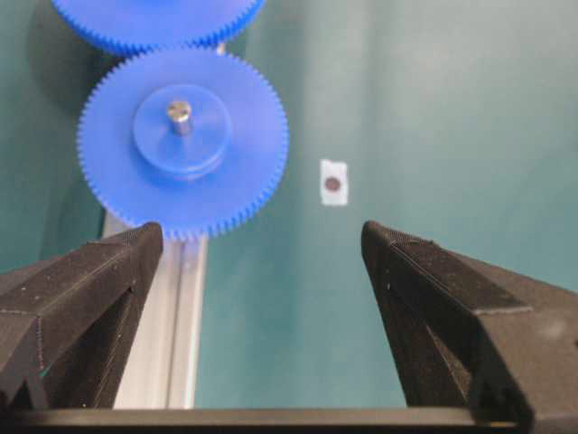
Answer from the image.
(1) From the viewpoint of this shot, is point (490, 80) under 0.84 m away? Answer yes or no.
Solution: yes
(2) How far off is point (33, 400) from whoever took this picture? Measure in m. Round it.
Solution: 0.10 m
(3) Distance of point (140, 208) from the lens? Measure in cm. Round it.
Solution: 32 cm
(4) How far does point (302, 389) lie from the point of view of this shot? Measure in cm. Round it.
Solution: 33 cm
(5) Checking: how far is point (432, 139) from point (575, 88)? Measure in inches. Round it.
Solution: 5 in
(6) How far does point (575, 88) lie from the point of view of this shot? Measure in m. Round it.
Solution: 0.42 m
